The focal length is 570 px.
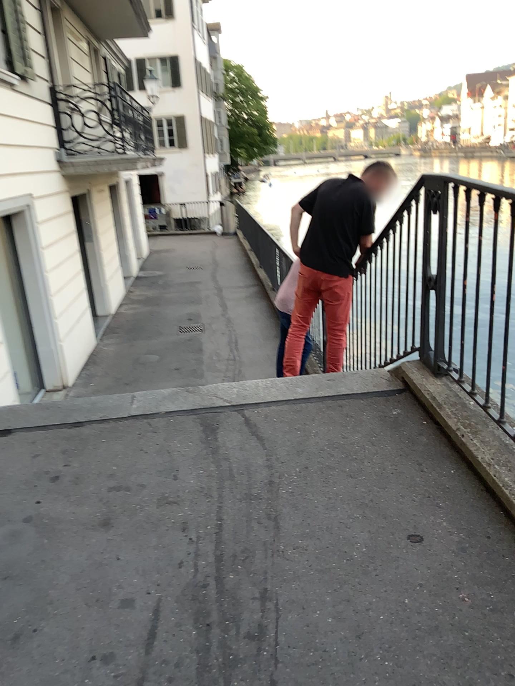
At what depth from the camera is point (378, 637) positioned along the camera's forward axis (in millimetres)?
1670

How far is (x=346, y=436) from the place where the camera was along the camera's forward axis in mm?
2713

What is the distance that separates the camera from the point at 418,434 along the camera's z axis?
269 cm

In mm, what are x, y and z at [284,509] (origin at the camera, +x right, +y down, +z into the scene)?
(101, 661, 2232)

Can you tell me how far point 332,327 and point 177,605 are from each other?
265 cm

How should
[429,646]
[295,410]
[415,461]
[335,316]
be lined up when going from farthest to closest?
[335,316]
[295,410]
[415,461]
[429,646]

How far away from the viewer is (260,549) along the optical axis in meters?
2.03

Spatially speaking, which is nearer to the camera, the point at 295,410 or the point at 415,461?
the point at 415,461

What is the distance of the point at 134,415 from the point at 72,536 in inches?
37.7

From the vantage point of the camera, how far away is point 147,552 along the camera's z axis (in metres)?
2.05

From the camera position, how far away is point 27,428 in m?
3.01

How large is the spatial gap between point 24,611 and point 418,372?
2.12m

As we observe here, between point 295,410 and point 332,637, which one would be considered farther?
point 295,410

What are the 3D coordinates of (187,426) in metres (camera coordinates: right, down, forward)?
(-0.36, 0.44, 2.91)

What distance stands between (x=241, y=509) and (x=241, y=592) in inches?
16.7

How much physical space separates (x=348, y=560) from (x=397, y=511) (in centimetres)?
33

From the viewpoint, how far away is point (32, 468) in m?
2.62

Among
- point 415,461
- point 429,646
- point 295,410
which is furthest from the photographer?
point 295,410

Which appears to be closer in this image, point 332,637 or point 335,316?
point 332,637

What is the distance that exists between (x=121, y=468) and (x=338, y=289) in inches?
83.5

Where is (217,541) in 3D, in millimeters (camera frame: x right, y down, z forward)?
(-151, 735, 2086)

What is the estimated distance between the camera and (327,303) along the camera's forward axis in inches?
162

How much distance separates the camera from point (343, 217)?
3.85 m
